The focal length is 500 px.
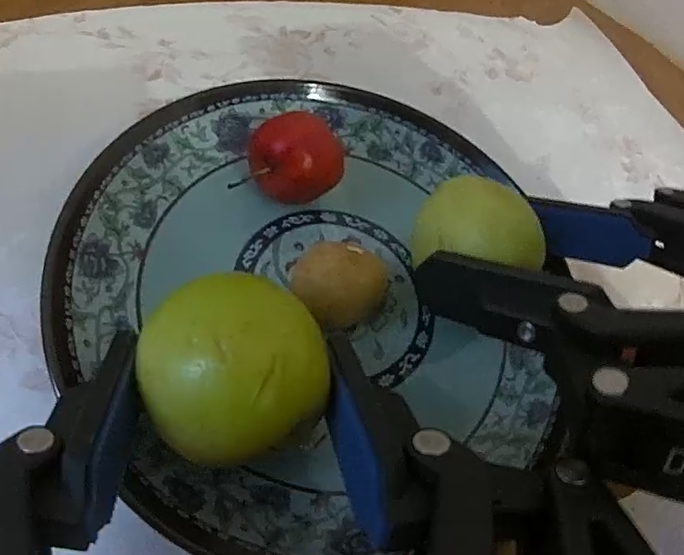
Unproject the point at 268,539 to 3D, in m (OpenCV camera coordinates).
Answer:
(-0.014, 0.064, 0.107)

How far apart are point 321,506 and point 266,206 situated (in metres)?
0.10

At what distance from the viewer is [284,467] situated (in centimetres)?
12.4

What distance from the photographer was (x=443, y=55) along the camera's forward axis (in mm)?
267

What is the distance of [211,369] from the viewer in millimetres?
90

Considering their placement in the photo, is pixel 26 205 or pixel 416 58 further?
pixel 416 58

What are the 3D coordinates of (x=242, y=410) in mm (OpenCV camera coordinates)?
(-18, 25, 90)

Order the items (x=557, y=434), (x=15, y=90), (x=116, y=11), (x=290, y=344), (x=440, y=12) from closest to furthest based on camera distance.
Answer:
(x=290, y=344)
(x=557, y=434)
(x=15, y=90)
(x=116, y=11)
(x=440, y=12)

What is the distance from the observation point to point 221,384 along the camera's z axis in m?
0.09

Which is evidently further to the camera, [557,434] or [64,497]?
[557,434]

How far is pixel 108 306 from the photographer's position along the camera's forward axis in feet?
0.41

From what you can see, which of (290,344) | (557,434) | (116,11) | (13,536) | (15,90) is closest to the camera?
(13,536)

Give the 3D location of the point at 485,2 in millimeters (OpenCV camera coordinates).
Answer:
(129, -216, 348)

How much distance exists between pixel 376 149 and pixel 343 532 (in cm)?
14.0

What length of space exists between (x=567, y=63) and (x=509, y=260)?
26.2 cm

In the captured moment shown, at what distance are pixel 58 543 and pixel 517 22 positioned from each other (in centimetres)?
41.3

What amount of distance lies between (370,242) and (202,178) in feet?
0.20

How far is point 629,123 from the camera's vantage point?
0.29 m

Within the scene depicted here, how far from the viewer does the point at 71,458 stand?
0.07 metres

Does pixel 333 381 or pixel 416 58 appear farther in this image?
pixel 416 58

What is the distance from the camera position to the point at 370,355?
0.15 metres

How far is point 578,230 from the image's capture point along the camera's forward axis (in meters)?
0.15

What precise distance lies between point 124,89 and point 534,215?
171mm
